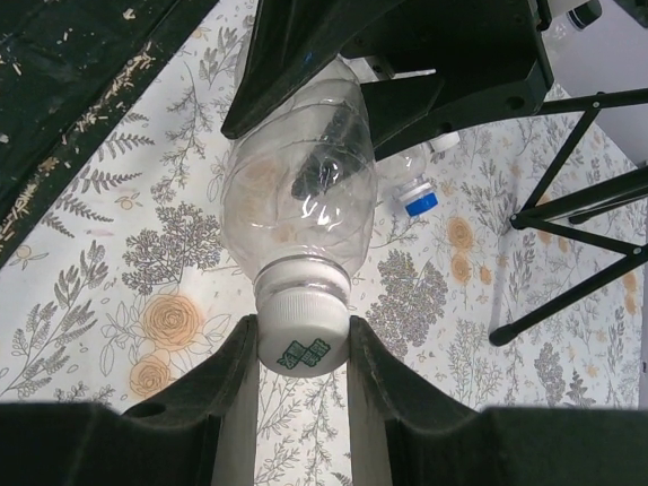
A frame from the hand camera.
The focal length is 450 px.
Q: which one is shorter in length in real life, the bottle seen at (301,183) or the white cap seen at (301,291)?
A: The white cap.
Q: is the bottle farther from the camera than the blue cap seen at (427,202) or closer? one word please
A: Closer.
Q: Is the blue cap seen at (427,202) on the right-hand or left-hand side of the bottle in this picture?
A: Right.
